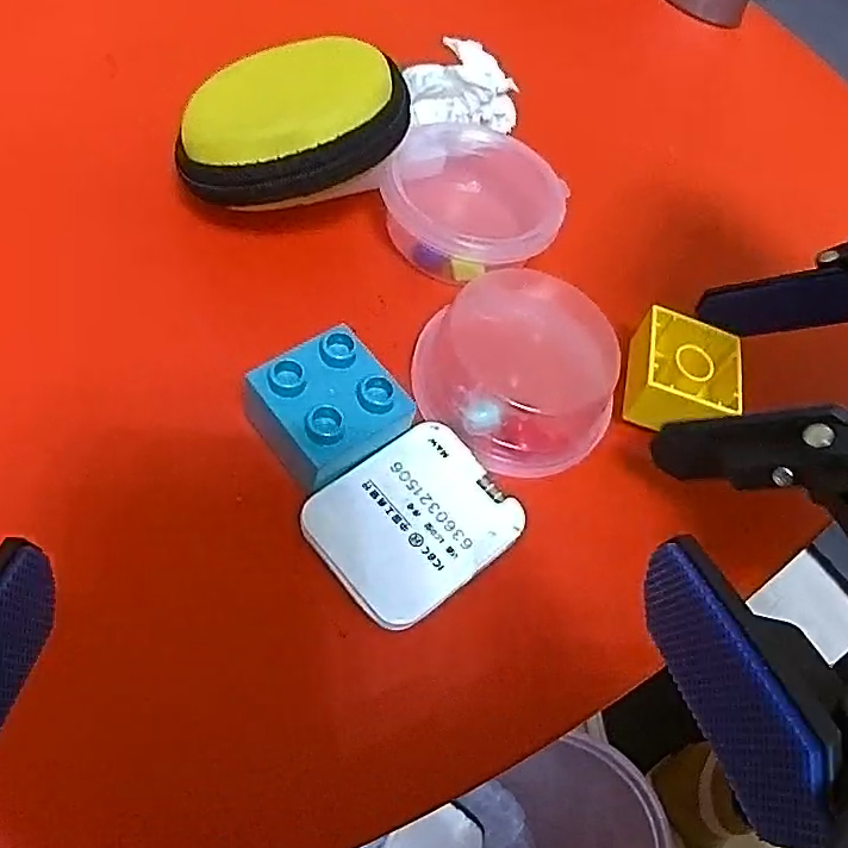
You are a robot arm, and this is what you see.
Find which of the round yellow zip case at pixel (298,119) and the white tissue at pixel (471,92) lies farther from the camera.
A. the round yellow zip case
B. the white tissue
B
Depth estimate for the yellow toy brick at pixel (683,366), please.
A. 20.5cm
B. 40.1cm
A
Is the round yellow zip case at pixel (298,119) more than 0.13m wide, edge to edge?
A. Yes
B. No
B
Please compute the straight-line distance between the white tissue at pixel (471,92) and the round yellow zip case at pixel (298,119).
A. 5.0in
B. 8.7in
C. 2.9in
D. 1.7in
C
